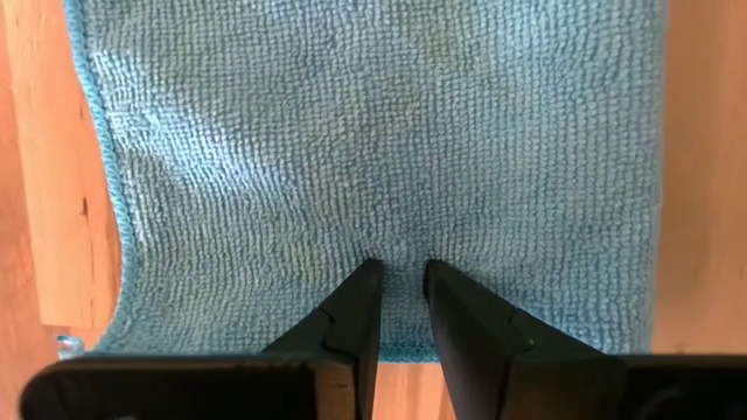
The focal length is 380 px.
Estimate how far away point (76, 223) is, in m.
0.11
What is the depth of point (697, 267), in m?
0.10
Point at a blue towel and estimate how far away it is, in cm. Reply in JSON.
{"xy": [335, 133], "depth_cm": 9.8}
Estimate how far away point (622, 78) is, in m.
0.09
